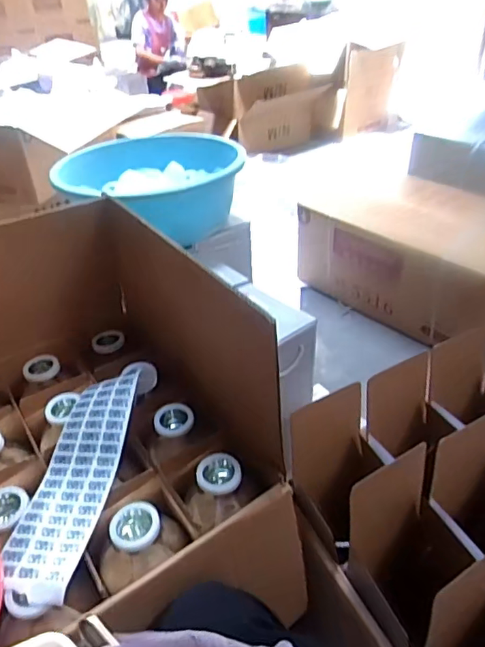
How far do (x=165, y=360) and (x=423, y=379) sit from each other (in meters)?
0.518

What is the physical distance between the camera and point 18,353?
862mm

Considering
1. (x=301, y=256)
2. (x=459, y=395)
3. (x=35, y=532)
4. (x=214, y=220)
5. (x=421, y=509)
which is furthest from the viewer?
(x=301, y=256)

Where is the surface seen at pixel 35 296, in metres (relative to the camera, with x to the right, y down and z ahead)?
(-0.352, -0.046, 0.855)

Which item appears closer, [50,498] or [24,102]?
[50,498]

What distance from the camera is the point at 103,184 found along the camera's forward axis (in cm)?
104.5

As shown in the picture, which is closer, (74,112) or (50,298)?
(50,298)

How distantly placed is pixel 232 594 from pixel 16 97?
2.483 meters

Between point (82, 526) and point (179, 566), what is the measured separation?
133 millimetres

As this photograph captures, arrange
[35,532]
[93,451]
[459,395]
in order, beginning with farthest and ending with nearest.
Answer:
[459,395] > [93,451] > [35,532]

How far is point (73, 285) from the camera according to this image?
0.876m

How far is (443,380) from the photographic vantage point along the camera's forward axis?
1.175 metres

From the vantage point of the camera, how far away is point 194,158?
1.103 meters

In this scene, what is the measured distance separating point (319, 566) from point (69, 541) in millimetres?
391

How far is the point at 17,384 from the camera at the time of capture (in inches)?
34.25

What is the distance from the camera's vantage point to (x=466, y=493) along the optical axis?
101.8 centimetres

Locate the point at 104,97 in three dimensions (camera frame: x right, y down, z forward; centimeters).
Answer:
(-68.0, -111.3, 248.6)

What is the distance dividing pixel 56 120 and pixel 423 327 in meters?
1.817

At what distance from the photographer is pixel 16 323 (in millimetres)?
851

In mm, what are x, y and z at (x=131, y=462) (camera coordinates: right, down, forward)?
(-161, 203, 735)

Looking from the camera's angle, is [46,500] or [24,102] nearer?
[46,500]

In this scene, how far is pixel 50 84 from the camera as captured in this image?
2415mm

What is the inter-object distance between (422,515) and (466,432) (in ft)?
0.761
